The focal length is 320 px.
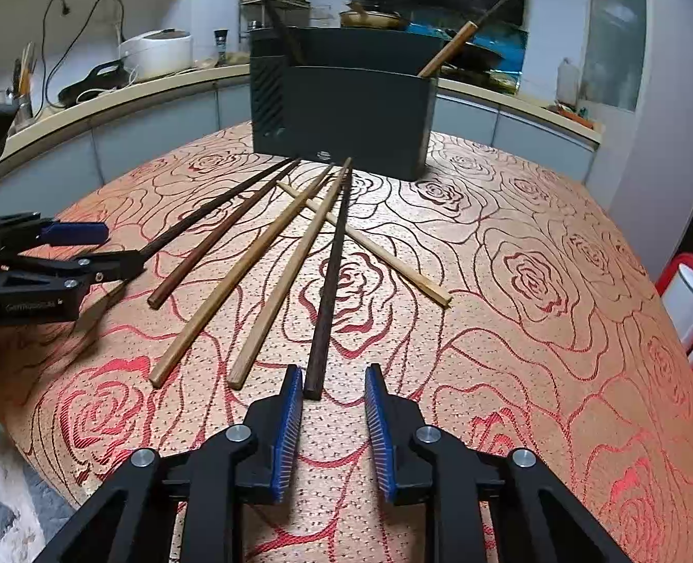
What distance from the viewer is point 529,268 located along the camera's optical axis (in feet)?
0.716

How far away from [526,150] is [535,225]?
882 millimetres

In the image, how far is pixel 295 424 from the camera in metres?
0.102

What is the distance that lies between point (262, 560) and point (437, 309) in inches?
5.90

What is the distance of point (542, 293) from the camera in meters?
0.196

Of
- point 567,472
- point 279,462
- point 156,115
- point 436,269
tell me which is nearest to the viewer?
point 279,462

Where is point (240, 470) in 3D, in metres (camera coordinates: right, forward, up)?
(-0.026, 0.065, -0.047)

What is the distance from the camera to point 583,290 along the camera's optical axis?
20.5 centimetres

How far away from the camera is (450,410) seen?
0.412ft

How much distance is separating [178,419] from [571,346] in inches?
8.54

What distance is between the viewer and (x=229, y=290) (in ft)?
0.564

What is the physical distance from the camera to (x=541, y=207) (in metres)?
0.321

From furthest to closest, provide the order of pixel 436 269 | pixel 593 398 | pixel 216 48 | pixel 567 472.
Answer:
pixel 216 48, pixel 436 269, pixel 593 398, pixel 567 472

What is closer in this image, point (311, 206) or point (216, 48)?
point (311, 206)

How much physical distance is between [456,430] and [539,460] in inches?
2.31

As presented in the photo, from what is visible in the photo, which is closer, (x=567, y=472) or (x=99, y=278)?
(x=567, y=472)

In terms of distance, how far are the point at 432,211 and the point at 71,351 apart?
290 millimetres

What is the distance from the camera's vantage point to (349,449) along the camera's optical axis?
0.110 meters

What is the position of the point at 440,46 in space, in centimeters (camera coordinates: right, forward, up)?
(10.0, 25.0, 24.4)

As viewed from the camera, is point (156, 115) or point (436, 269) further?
point (156, 115)

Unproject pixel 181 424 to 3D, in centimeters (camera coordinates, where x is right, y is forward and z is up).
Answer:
(-6.7, 10.8, -5.8)

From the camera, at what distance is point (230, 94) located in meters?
0.850

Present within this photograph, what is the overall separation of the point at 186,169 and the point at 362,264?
26.5cm
